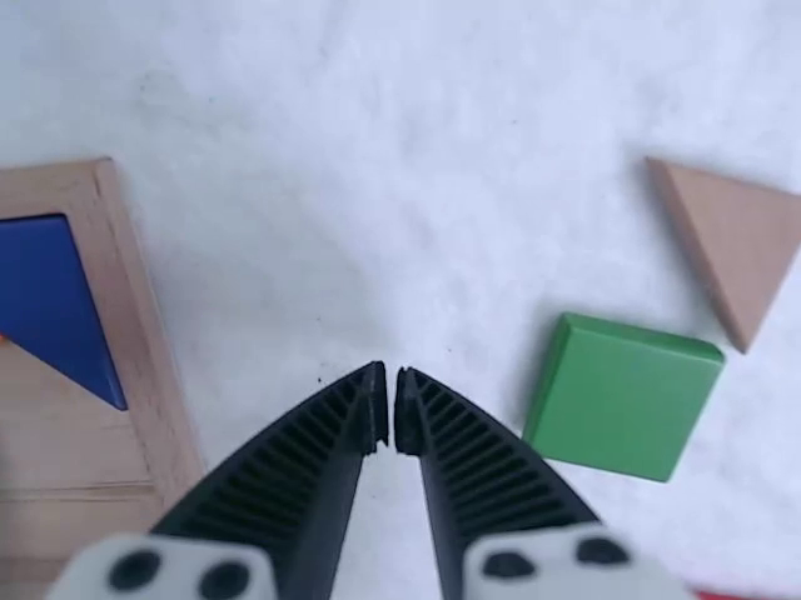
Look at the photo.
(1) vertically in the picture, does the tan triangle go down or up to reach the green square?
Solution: down
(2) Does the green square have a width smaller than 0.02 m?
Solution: no
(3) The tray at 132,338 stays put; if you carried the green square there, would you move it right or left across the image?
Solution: left
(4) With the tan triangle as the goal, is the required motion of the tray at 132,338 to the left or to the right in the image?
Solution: right
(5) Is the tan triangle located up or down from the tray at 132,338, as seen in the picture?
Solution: up
